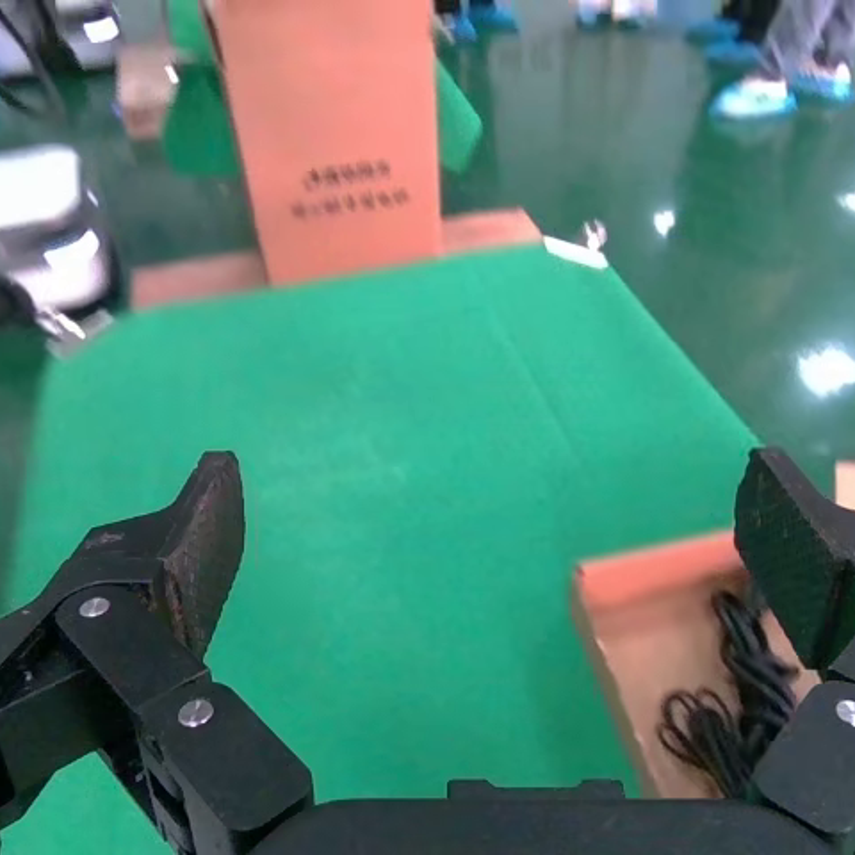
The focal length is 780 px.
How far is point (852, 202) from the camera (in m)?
2.417
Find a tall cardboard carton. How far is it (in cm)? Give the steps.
Pixel: (337, 132)
Opposite edges: (237, 143), (436, 131)
Size in pixels = sqrt((436 - 237)^2 + (143 - 131)^2) = 199 px
Physical size: about 41.3 cm
Depth = focal length * physical size / size in pixels = 780 * 41.3 / 199 = 161.9 cm
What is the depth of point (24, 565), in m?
0.584
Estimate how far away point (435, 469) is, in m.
0.643
